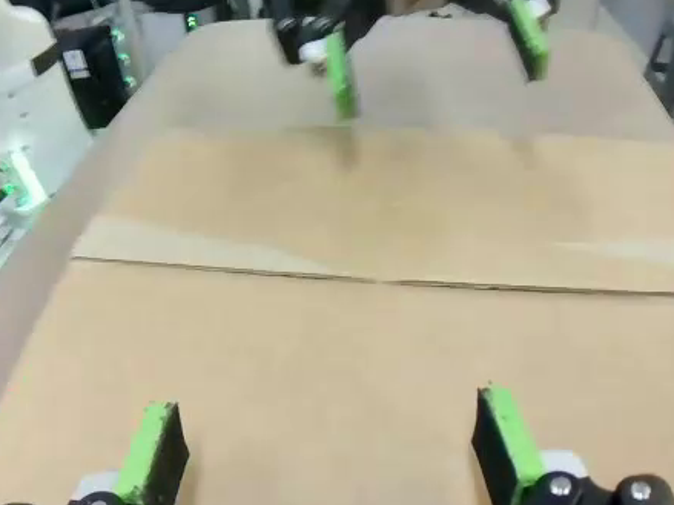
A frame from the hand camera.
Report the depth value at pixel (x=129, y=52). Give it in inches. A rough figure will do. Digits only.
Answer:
76
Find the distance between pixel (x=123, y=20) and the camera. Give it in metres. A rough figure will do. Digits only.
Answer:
1.88
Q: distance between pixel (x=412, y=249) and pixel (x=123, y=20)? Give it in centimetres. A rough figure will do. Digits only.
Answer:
204
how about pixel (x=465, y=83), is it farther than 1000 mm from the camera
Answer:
No.
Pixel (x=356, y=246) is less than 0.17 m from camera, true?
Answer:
No.
